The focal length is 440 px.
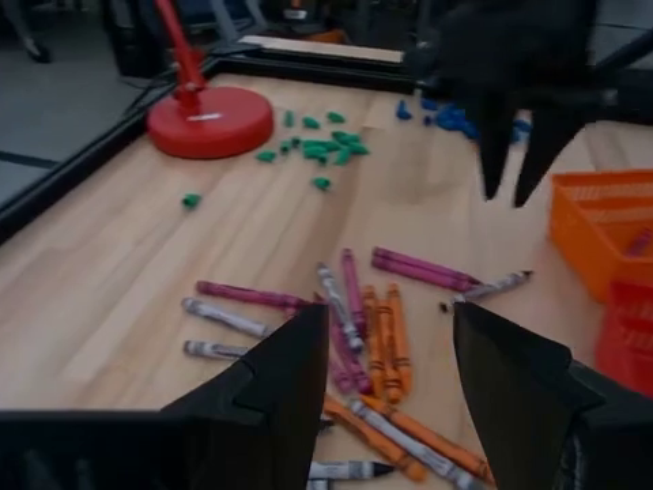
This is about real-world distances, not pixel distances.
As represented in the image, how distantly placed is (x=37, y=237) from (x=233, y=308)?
20.1 centimetres

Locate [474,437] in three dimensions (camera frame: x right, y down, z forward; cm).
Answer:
(8.9, 11.6, 25.8)

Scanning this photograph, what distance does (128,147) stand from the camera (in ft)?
1.717

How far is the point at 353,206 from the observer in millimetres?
434

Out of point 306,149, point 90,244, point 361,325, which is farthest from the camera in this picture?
point 306,149

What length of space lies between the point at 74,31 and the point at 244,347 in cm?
404.3

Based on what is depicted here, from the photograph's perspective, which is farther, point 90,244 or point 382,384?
point 90,244

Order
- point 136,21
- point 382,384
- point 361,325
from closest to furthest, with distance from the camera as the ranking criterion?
1. point 382,384
2. point 361,325
3. point 136,21

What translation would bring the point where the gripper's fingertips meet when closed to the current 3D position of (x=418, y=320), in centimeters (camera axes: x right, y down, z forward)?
(5.1, 3.6, 21.7)

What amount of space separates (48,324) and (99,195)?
6.49 inches

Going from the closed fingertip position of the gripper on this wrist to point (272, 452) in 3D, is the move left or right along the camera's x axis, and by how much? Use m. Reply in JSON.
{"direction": "left", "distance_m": 0.025}

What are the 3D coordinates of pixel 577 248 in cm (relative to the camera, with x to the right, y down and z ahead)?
(20.7, 0.3, 34.7)

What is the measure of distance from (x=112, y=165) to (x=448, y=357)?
405 millimetres

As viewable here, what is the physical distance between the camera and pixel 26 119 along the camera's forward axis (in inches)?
95.73

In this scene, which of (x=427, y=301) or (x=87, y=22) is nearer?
(x=427, y=301)

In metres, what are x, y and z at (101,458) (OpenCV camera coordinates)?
(-0.017, 0.016, 0.035)

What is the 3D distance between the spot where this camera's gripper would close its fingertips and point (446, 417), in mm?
191

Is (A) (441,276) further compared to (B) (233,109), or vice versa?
(B) (233,109)

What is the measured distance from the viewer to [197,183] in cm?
46.5

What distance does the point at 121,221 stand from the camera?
0.418 metres

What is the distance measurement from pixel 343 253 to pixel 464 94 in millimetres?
158

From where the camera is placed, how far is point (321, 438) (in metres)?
0.260

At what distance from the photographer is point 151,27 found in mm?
2340

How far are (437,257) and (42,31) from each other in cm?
411.7

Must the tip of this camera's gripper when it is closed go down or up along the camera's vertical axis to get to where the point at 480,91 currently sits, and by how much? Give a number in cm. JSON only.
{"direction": "up", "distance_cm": 12.1}

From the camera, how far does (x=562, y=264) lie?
0.368m

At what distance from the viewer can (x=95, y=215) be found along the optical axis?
0.426m
